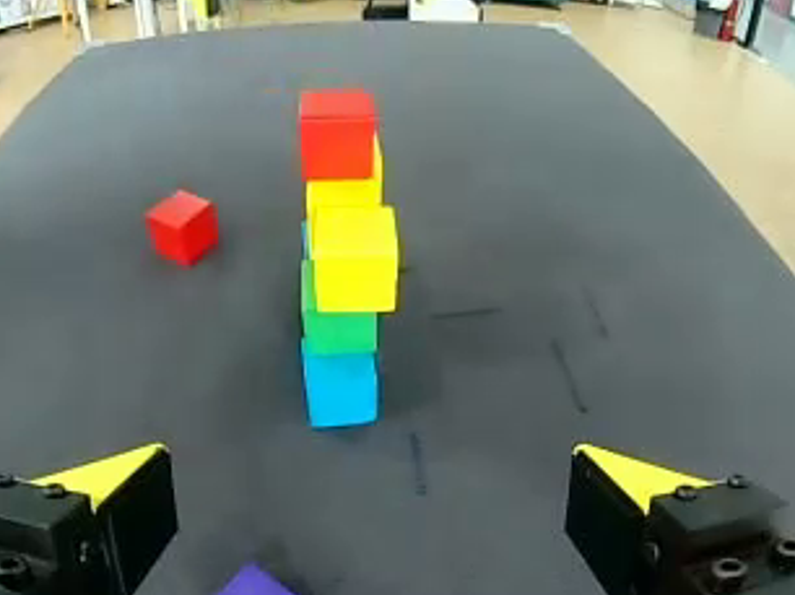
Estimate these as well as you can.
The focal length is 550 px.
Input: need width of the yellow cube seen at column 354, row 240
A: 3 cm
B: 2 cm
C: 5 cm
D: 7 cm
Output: A
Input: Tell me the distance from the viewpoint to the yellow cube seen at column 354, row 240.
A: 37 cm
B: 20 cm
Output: B
